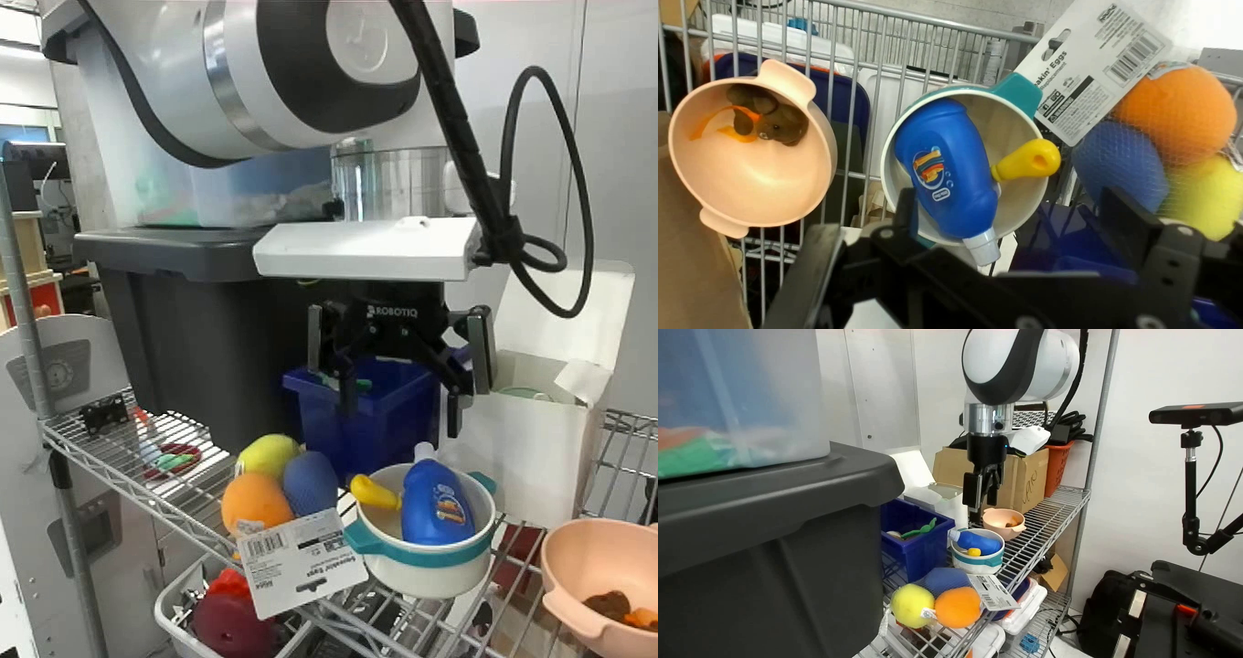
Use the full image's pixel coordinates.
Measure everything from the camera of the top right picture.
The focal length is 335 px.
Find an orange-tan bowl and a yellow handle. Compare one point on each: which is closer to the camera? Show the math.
Orange-tan bowl: pixel (763, 183), depth ≈ 30.6 cm
Yellow handle: pixel (1027, 160), depth ≈ 23.3 cm
Compare the depths: 23.3 < 30.6
Closer: yellow handle
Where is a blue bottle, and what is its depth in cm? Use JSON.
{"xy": [951, 169], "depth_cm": 23.9}
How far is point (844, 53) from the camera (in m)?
0.688
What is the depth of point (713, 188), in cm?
27.9
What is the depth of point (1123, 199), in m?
0.140
